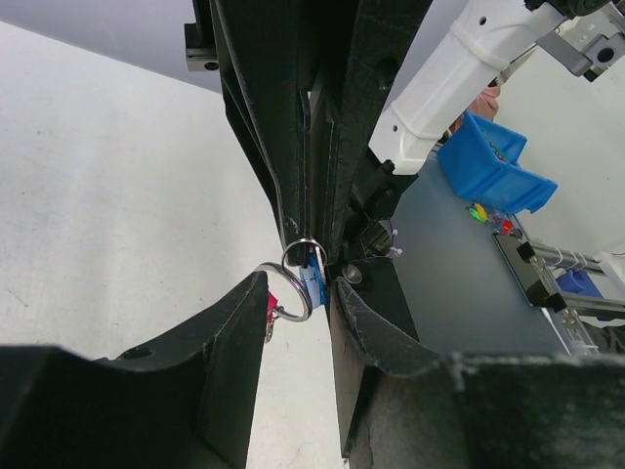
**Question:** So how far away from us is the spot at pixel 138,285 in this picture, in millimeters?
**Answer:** 361 millimeters

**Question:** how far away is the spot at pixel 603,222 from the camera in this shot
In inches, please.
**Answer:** 70.7 inches

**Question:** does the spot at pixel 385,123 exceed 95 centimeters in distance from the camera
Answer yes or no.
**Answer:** No

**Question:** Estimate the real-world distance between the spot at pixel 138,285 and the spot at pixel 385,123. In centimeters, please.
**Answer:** 29.4 centimeters

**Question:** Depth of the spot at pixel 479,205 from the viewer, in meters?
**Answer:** 0.803 meters

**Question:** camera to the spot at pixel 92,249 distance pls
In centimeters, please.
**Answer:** 36.1 centimeters

